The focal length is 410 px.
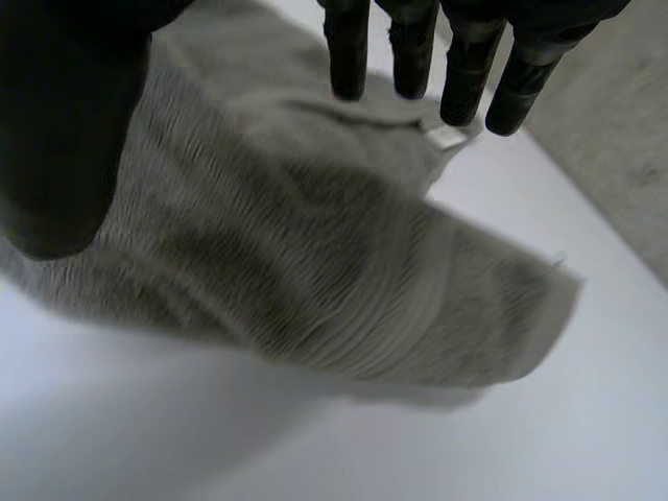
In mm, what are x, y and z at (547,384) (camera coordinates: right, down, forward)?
(195, 123, 366)

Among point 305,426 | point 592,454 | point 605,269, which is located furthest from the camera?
point 605,269

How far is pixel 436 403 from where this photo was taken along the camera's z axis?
1.035 feet

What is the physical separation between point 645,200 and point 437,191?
30.8 cm

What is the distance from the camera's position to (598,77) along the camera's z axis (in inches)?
21.38

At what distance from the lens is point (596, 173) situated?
0.564 m

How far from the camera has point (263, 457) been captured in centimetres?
25.3

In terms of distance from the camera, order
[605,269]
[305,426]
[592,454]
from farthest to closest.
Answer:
[605,269]
[592,454]
[305,426]

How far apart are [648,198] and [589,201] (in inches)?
2.64

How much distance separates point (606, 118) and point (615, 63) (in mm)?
68

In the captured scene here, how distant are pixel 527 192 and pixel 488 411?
11.72 inches

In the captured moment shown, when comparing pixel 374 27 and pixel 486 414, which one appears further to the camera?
pixel 374 27

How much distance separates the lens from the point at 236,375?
0.890 feet

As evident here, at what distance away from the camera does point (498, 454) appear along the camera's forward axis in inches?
12.29

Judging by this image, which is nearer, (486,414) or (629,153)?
(486,414)

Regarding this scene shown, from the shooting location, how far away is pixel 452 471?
0.293 m

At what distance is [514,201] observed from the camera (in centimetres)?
48.9

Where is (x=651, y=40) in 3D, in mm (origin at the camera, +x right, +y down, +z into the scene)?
(392, -252, 497)

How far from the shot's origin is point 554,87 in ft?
1.911

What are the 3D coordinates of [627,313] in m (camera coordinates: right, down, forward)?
(0.340, 0.076, 0.466)

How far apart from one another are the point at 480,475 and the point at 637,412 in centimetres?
20.4

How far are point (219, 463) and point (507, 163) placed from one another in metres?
0.475

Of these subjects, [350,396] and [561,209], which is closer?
[350,396]
